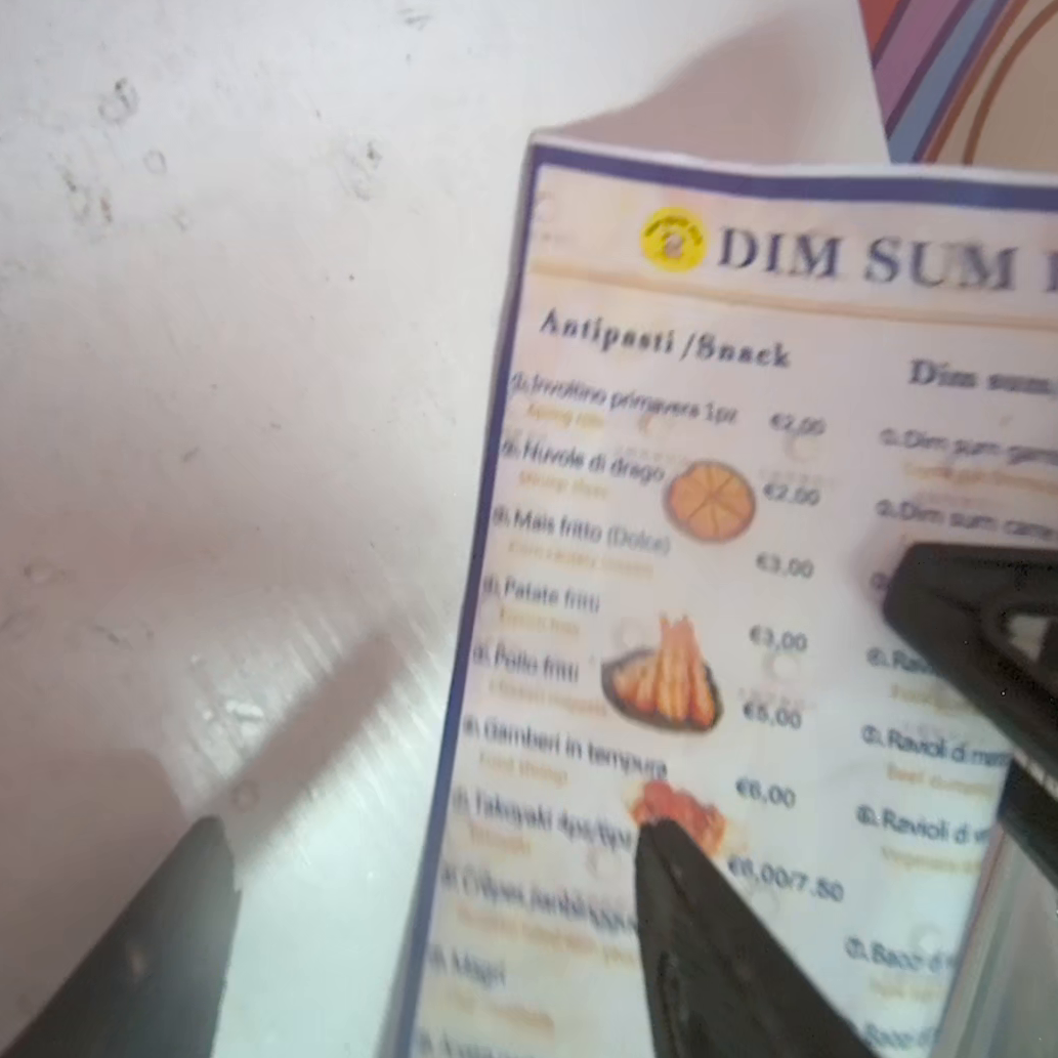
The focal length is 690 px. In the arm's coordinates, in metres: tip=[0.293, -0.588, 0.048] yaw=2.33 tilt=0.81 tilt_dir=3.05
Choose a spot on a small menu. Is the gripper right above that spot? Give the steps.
Small menu: at (803, 360)
Where the gripper would land: (327, 788)
Gap right in the image ~ 0.089 m
Gap up in the image ~ 0.072 m
Image right, in the arm's axes = (cos(yaw), sin(yaw)) = (cos(2.33), sin(2.33)) = (-0.688, 0.725)
Image up, in the arm's axes = (-sin(yaw), cos(yaw)) = (-0.725, -0.688)
Move = gap right * image right + gap up * image up = 0.089 * (-0.688, 0.725) + 0.072 * (-0.725, -0.688) = (-0.113, 0.015) m
Goal = tip + move = (0.293, -0.588) + (-0.113, 0.015) = (0.180, -0.573) m
Length of the move = sqrt((-0.113)**2 + 0.015**2) = 0.114 m
Lined up (within 0.02 m)? 0.114 >= 0.02, so no
